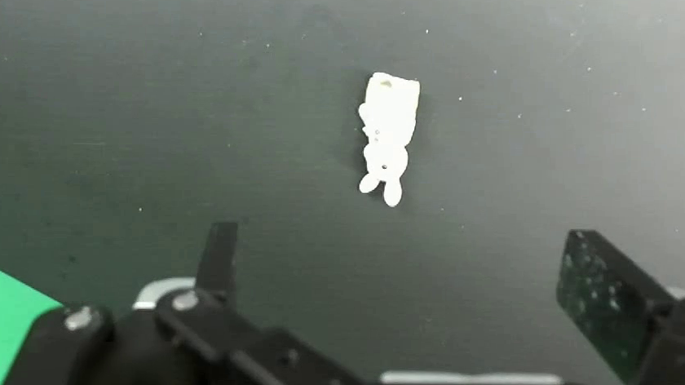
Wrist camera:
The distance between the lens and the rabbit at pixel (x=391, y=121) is 46 centimeters.
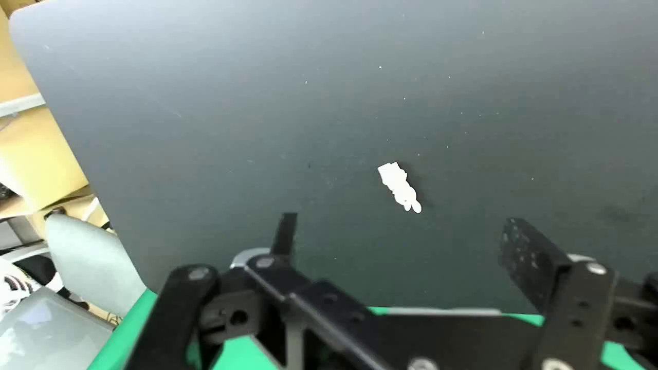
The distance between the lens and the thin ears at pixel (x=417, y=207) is 66 centimeters.
